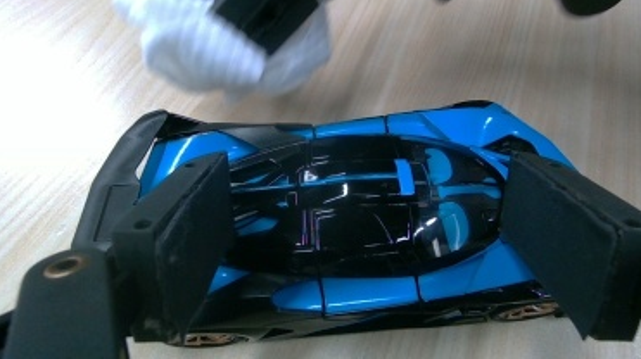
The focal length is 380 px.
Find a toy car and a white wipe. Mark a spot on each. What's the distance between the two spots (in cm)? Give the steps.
Toy car: at (368, 251), depth ≈ 8.8 cm
White wipe: at (201, 52), depth ≈ 11.2 cm
Gap in the image plane ≈ 7.1 cm
Depth gap = 11.2 − 8.8 = 2.4 cm
Straight-line distance = √(gap in the image plane² + depth gap²) = √(7.1² + 2.4²) = 7.5 cm
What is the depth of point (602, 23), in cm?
18.8
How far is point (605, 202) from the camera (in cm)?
6.5
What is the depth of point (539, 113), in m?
0.156
